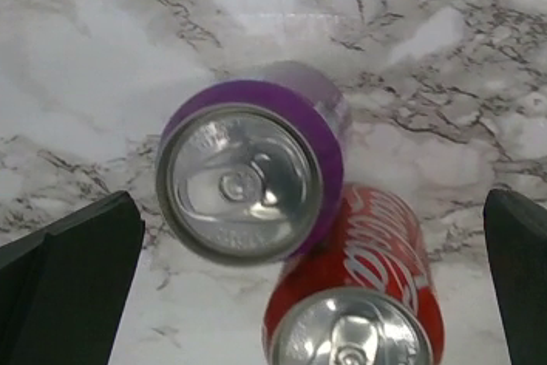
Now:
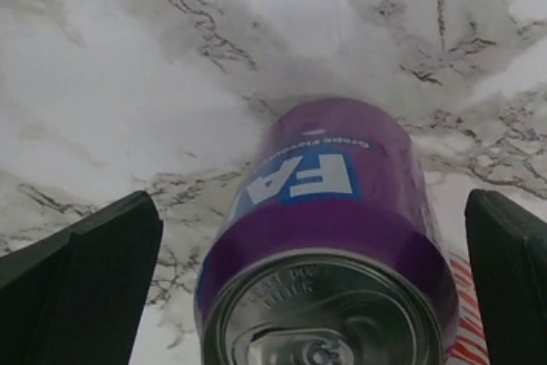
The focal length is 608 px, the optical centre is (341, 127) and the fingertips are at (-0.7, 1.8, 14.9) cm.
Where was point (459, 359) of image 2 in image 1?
[360, 229]
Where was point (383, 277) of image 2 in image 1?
[281, 129]
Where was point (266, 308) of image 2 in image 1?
[199, 152]
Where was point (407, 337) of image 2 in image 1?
[298, 174]
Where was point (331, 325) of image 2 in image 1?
[243, 161]
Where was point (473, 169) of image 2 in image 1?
[396, 119]
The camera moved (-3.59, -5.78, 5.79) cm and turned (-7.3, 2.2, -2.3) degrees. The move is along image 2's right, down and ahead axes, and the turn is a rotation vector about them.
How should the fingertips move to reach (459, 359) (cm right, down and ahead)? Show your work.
Match in image 1: (360, 229)
Lens distortion: small
Without the rotation = (360, 229) rotated by (7.3, -2.2, 2.3) degrees = (334, 151)
Disparity in y = 151 − 359 = -208 px
Pixels from centre = 151 − 127 = 24 px
Depth = (focal length × move down − pixels from centre × move ahead) / disparity = (608 × (-5.78) − 24 × 5.79) / (-208) = (-3514.24 − 138.96) / (-208) = -3653.2 / (-208) = 17.6 cm
Right of the camera = (x − centre x) × depth / focal length = (459 − 341) × 17.6 / 608 = 3.4 cm
Down from the camera = (y − centre y) × depth / focal length = (359 − 127) × 17.6 / 608 = 6.7 cm
From the fingertips = (right, down, depth) − fingertips = (3.4, 6.7, 17.6) − (-0.7, 1.8, 14.9) = (4.1, 4.9, 2.7) cm
Would closing now pinch that exact spot? no
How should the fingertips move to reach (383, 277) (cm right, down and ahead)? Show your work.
Match in image 1: (281, 129)
Lens distortion: small
Without the rotation = (281, 129) rotated by (7.3, -2.2, 2.3) degrees = (258, 48)
Disparity in y = 48 − 277 = -229 px
Pixels from centre = 48 − 127 = -79 px
Depth = (focal length × move down − pixels from centre × move ahead) / disparity = (608 × (-5.78) − (-79) × 5.79) / (-229) = (-3514.24 − (-457.41)) / (-229) = -3056.83 / (-229) = 13.3 cm
Right of the camera = (x − centre x) × depth / focal length = (383 − 341) × 13.3 / 608 = 0.9 cm
Down from the camera = (y − centre y) × depth / focal length = (277 − 127) × 13.3 / 608 = 3.3 cm
From the fingertips = (right, down, depth) − fingertips = (0.9, 3.3, 13.3) − (-0.7, 1.8, 14.9) = (1.6, 1.5, -1.6) cm
Would closing now pinch that exact spot? yes
